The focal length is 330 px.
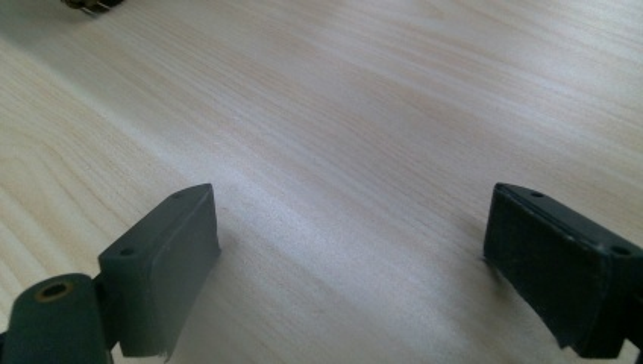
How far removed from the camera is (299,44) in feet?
0.602

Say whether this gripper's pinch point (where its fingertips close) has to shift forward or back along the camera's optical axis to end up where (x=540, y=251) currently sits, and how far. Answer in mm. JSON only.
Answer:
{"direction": "back", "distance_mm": 35}

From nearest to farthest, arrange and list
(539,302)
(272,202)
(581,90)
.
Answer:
(539,302), (272,202), (581,90)

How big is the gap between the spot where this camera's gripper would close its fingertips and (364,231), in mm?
23

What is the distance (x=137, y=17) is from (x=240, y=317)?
0.636 feet

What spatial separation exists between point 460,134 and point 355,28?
8.8 cm

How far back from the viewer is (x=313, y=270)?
0.401 feet

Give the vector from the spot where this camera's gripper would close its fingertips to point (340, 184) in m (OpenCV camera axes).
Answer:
(-0.001, -0.005, 0.027)

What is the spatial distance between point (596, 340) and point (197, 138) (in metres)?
0.154

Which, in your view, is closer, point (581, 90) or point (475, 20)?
point (581, 90)

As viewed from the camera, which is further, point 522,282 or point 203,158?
point 203,158

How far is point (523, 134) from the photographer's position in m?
0.147

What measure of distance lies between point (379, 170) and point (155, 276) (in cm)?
9.9

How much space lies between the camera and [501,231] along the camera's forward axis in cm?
9.2

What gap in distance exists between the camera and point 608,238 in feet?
0.219

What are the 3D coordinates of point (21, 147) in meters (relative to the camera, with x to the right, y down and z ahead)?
(-0.144, -0.016, 0.158)

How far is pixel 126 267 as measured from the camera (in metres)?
0.062

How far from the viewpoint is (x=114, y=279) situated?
0.063 m

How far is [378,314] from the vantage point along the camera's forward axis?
0.374ft

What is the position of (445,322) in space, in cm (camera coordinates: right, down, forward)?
(4.2, 4.8, 11.2)

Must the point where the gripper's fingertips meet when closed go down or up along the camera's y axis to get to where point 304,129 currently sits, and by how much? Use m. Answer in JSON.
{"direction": "up", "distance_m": 0.031}

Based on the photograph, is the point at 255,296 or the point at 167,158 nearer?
the point at 255,296

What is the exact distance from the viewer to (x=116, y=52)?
18.8cm

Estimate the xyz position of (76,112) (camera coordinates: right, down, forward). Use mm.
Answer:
(-125, -35, 167)

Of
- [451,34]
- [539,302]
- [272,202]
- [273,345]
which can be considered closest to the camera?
[539,302]

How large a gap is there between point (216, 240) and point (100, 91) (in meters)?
0.119
